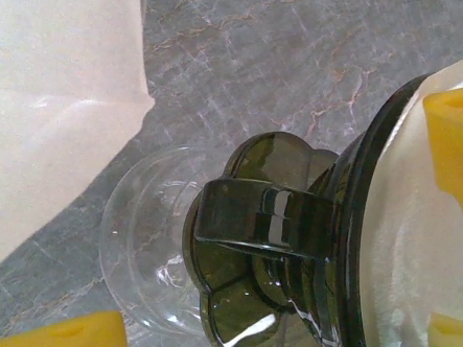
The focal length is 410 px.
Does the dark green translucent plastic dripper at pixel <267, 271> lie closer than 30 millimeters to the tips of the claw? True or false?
False
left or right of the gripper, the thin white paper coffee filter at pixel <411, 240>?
Should be right.
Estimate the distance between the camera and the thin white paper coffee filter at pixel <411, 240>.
Looks like 85 millimeters.
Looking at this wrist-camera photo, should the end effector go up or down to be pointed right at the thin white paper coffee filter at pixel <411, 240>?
In the picture, up.
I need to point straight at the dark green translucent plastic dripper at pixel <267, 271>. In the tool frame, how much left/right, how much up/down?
Move 4 millimeters to the right and 28 millimeters down.
